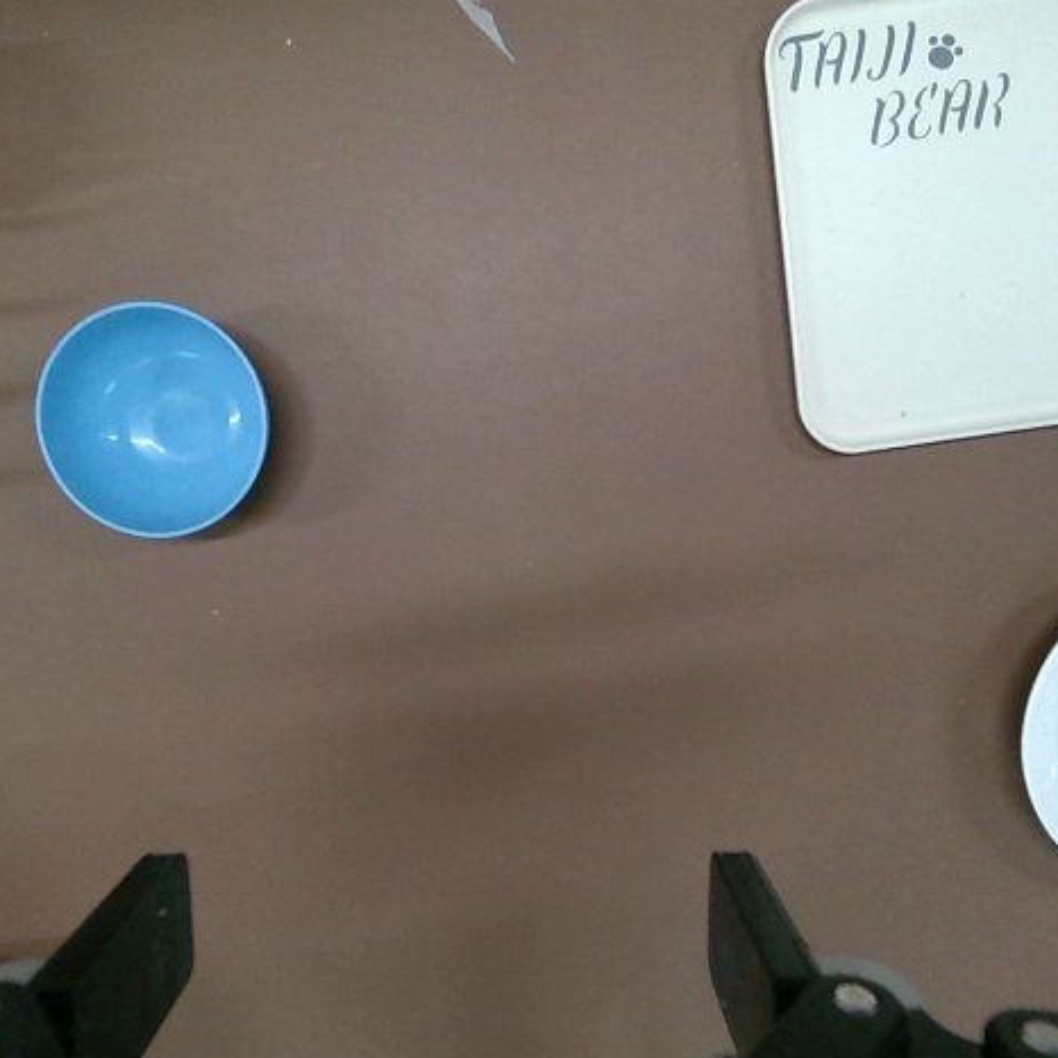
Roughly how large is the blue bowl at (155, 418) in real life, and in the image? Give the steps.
Physical span ≈ 14.0 cm
Opposite edges: (65, 333), (237, 505)
Apparent span = sqrt((237 - 65)^2 + (505 - 333)^2) = 243 px
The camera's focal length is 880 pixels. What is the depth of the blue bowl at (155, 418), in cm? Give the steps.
Distance = focal length * physical span / apparent span = 880 * 14.0 / 243 = 50.7 cm
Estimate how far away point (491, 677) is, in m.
0.572
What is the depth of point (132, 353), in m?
0.538
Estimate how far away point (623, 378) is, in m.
0.543
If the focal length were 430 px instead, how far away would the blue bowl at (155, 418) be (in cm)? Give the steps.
Distance = focal length * physical span / apparent span = 430 * 14.0 / 243 = 24.8 cm
